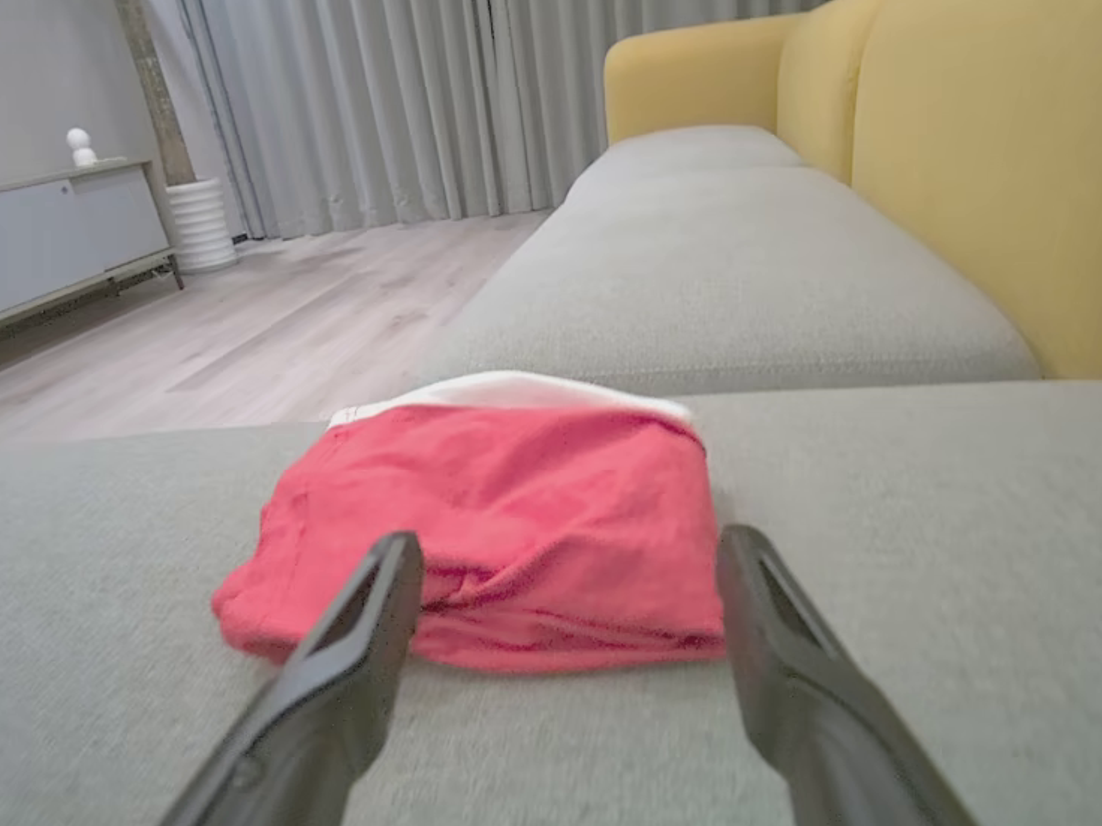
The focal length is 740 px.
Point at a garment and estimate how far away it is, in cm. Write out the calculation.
Pixel: (535, 469)
Edge pixels: (259, 537), (713, 512)
Size in pixels = √((713 - 259)² + (537 - 512)²) = 455 px
Real size ≈ 17.4 cm
Depth = focal length · real size / size in pixels = 740 · 17.4 / 455 = 28.3 cm
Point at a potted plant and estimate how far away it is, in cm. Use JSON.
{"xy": [195, 196], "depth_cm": 305.3}
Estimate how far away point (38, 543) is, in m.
0.363
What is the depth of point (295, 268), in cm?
300.3
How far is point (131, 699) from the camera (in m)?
0.256
